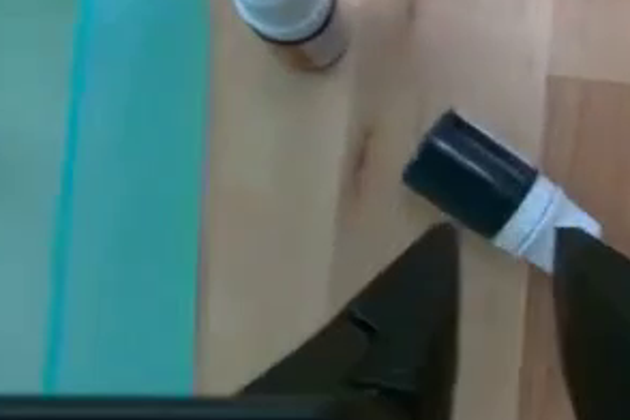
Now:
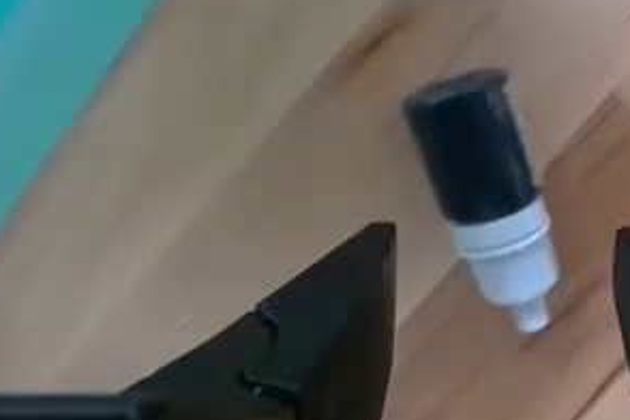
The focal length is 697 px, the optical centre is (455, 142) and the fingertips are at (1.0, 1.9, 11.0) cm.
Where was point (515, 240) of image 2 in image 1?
[540, 215]
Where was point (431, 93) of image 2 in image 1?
[413, 158]
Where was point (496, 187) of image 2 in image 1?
[495, 200]
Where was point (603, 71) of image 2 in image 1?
[529, 67]
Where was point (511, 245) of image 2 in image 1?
[539, 221]
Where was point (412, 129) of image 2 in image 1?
[415, 189]
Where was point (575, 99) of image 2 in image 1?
[524, 97]
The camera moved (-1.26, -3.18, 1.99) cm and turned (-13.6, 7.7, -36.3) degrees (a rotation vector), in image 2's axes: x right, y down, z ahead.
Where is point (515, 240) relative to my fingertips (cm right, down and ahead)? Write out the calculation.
Match in image 1: (540, 215)
Lens distortion: small
With the camera's turn undone = (540, 215) rotated by (13.6, -7.7, 36.3) degrees = (443, 67)
Disparity in y = 67 - 240 = -173 px
Pixels from centre = 67 - 142 = -75 px
Depth = (focal length * move down - pixels from centre * move ahead) / disparity = (697 * (-3.18) - (-75) * 1.99) / (-173) = (-2216.46 - (-149.25)) / (-173) = -2067.21 / (-173) = 11.9 cm
Right of the camera = (x - centre x) * depth / focal length = (515 - 455) * 11.9 / 697 = 1.0 cm
Down from the camera = (y - centre y) * depth / focal length = (240 - 142) * 11.9 / 697 = 1.7 cm
Offset = (right, down, depth) - fingertips = (1.0, 1.7, 11.9) - (1.0, 1.9, 11.0) = (0.0, -0.2, 0.9) cm
Would the fingertips close on that exact spot? maybe
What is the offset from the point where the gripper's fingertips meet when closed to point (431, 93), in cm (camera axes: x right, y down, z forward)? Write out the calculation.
Match in image 1: (413, 158)
Lens distortion: small
With the camera's turn undone = (413, 158) rotated by (13.6, -7.7, 36.3) degrees = (372, -59)
Disparity in y = -59 - 93 = -152 px
Pixels from centre = -59 - 142 = -201 px
Depth = (focal length * move down - pixels from centre * move ahead) / disparity = (697 * (-3.18) - (-201) * 1.99) / (-152) = (-2216.46 - (-399.99)) / (-152) = -1816.47 / (-152) = 12.0 cm
Right of the camera = (x - centre x) * depth / focal length = (431 - 455) * 12.0 / 697 = -0.4 cm
Down from the camera = (y - centre y) * depth / focal length = (93 - 142) * 12.0 / 697 = -0.8 cm
Offset = (right, down, depth) - fingertips = (-0.4, -0.8, 12.0) - (1.0, 1.9, 11.0) = (-1.4, -2.7, 1.0) cm
Would the fingertips close on that exact spot? no
